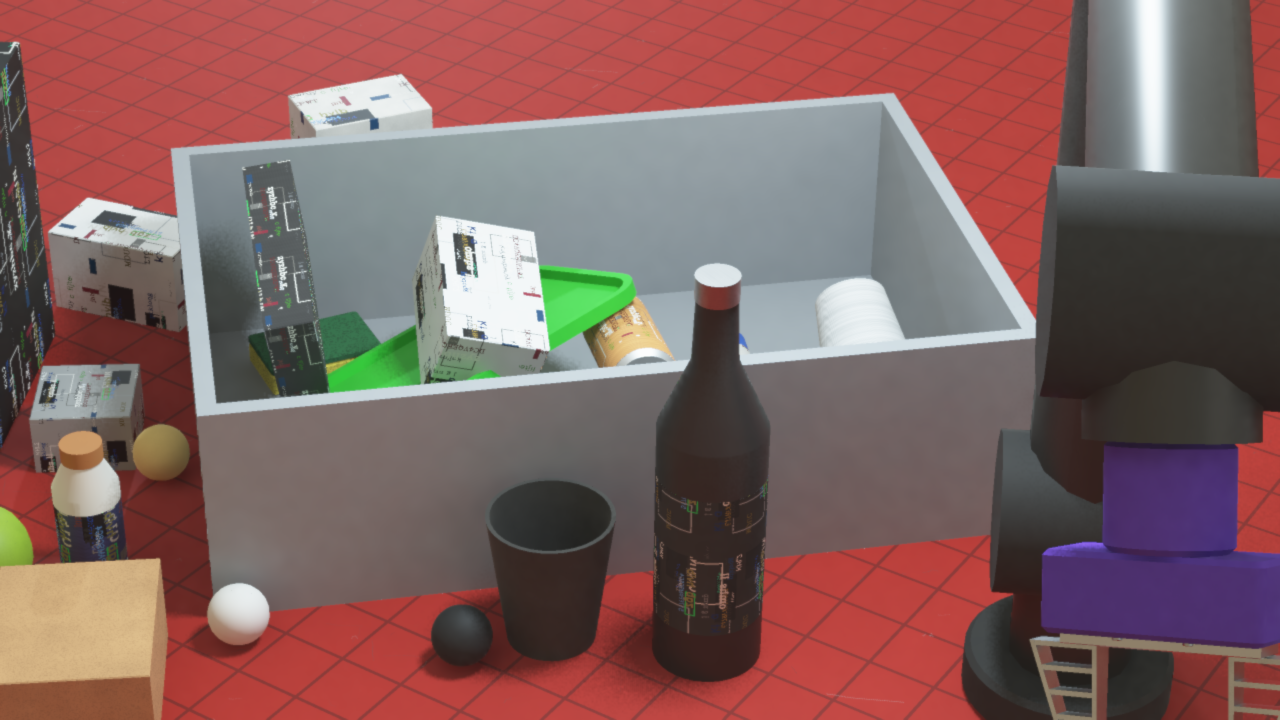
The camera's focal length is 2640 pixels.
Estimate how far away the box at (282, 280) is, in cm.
190.7
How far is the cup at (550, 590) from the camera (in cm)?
182.8
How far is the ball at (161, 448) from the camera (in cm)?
201.6
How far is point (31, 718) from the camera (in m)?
1.717
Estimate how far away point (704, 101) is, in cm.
258.3
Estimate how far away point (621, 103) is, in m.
2.577
